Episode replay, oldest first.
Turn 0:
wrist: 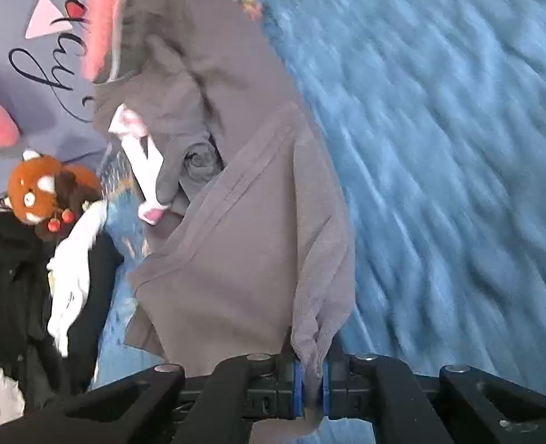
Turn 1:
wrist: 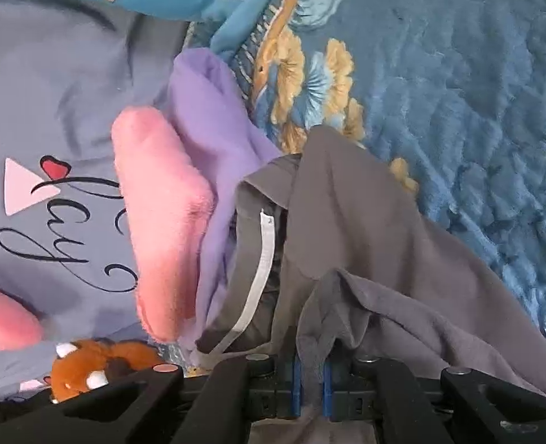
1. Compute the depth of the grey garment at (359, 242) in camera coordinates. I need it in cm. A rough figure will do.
16
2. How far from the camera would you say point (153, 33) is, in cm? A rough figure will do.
44
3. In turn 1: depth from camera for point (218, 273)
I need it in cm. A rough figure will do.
29
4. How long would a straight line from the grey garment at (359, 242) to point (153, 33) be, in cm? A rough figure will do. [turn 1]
40
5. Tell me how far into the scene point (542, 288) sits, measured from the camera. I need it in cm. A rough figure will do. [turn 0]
13
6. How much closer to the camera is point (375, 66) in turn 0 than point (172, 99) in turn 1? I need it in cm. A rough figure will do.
9
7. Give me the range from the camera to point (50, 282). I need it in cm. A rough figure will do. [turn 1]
66
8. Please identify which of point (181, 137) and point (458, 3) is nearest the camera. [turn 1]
point (458, 3)
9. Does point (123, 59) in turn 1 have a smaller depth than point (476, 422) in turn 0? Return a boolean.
false
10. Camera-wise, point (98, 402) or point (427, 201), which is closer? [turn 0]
point (98, 402)
